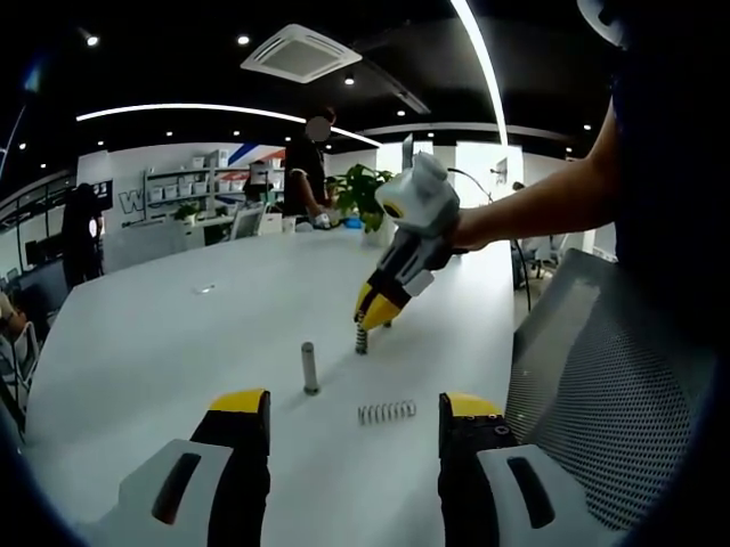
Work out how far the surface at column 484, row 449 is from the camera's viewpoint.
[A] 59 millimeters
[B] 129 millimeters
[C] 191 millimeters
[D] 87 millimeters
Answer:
[A] 59 millimeters
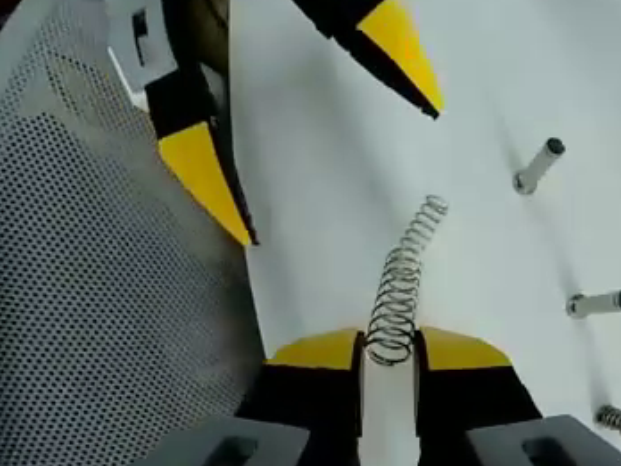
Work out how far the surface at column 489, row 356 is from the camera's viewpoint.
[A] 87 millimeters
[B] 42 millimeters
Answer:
[A] 87 millimeters
